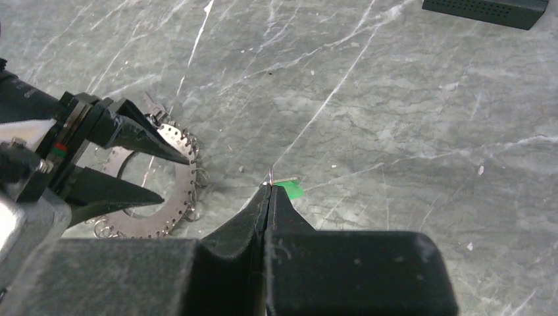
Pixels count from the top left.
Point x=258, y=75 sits 33.1 cm from the camera.
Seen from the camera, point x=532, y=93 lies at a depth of 25.4 cm.
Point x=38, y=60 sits 44.0 cm from the camera.
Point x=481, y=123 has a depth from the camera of 25.9 cm.
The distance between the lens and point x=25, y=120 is 16.7 cm.
